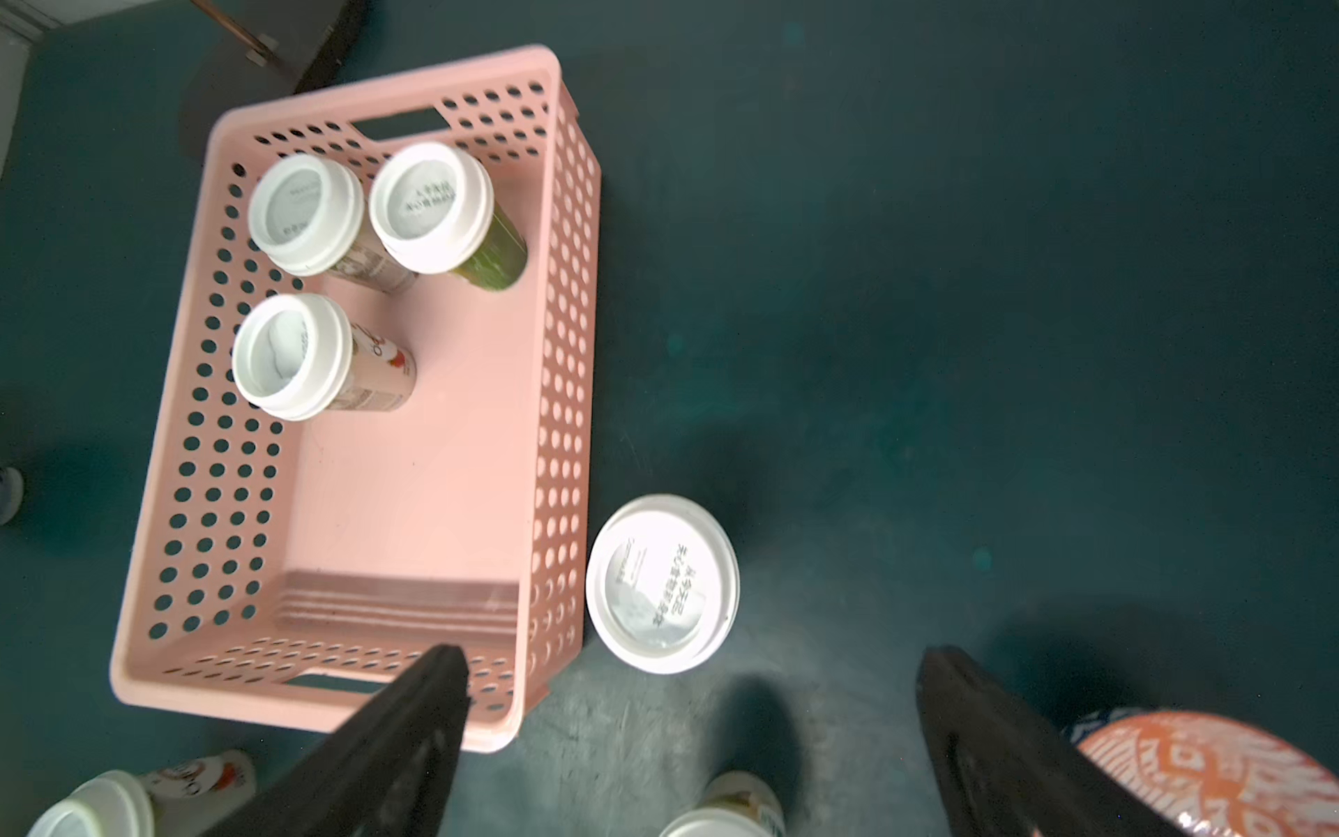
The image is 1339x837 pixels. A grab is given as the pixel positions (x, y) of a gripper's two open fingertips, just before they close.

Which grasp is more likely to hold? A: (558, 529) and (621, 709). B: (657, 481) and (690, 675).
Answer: B

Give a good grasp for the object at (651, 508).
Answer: [[637, 488], [712, 668]]

